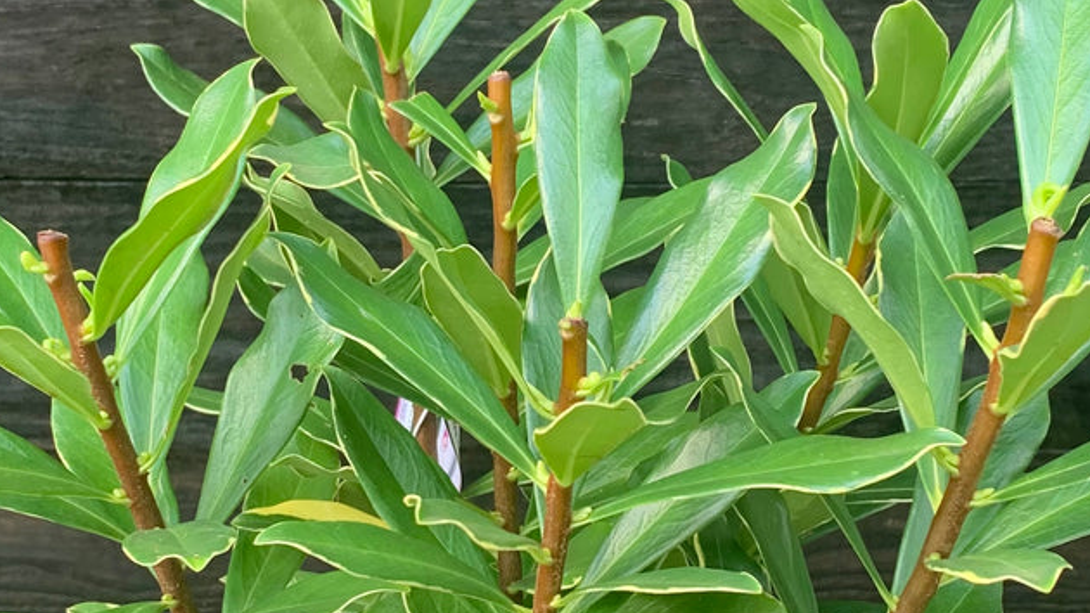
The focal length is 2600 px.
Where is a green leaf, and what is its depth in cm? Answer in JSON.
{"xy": [786, 470], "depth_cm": 57.1}
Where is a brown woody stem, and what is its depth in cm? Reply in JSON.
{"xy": [933, 542], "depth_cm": 62.0}
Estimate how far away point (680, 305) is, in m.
0.61
